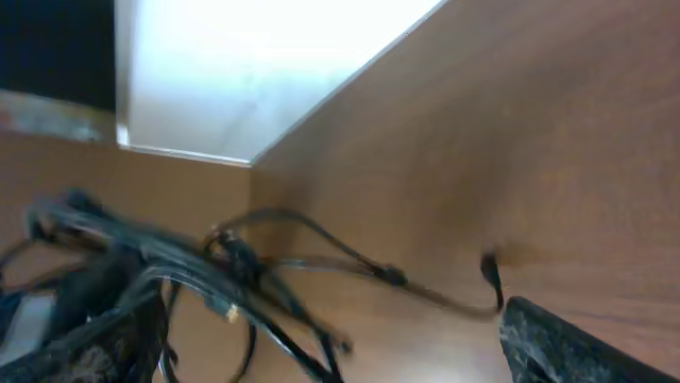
Which is nearer to the camera, would you say: pixel (x=512, y=306) or pixel (x=390, y=204)?
Pixel (x=512, y=306)
Which of pixel (x=232, y=165) and pixel (x=480, y=100) is at the greater distance from the camera?
Pixel (x=232, y=165)
Work out how far pixel (x=205, y=313) is from the camera's viewpoint.
101.1 cm
What is the depth value of pixel (x=420, y=228)?
47.0 cm
How far does pixel (x=284, y=234) lie from the point of view of this shot?
86.3 cm
Distance, pixel (x=480, y=100) to pixel (x=232, y=165)?
89.8 cm
